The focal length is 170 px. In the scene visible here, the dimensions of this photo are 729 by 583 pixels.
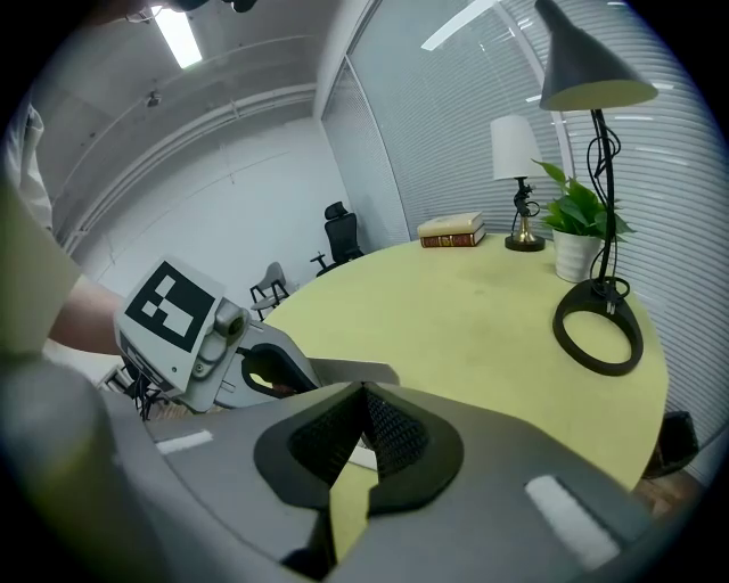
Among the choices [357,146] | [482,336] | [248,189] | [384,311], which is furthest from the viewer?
[248,189]

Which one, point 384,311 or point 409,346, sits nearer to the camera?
point 409,346

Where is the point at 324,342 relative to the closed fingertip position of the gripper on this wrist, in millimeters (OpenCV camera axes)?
(-73, 42, 215)

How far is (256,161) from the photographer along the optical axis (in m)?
1.70

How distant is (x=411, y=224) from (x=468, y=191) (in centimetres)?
57.0

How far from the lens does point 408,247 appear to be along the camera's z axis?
76.8 cm

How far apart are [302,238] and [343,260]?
2.108ft

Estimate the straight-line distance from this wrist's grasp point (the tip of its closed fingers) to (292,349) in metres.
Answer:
0.10

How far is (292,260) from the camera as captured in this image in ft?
7.35

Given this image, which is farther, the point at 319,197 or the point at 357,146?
the point at 319,197

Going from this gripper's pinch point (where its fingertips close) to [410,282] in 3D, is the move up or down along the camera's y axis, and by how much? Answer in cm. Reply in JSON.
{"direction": "up", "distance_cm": 7.9}

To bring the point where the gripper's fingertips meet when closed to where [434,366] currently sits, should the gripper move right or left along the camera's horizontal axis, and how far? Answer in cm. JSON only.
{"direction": "right", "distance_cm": 9.4}

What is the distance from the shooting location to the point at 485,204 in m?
0.68

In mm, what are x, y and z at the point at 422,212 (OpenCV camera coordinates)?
(395, -563, 1103)

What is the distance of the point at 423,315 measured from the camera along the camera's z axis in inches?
11.72

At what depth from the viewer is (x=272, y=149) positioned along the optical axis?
1.71 m

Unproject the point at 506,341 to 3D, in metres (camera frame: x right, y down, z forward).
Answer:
(0.188, 0.064, 0.188)

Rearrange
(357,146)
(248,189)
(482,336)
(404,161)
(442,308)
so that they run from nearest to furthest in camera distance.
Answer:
(482,336) → (442,308) → (404,161) → (357,146) → (248,189)

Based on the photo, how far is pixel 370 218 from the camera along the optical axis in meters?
1.85

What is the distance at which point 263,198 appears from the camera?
6.188ft

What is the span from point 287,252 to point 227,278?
0.94 meters

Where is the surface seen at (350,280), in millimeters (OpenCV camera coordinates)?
(-53, -44, 603)

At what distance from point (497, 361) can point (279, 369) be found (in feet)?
0.83

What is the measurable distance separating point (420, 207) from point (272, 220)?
6.158ft

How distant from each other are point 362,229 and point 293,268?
1089 millimetres

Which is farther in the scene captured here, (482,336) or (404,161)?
(404,161)

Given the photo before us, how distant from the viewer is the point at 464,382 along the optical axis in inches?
6.54
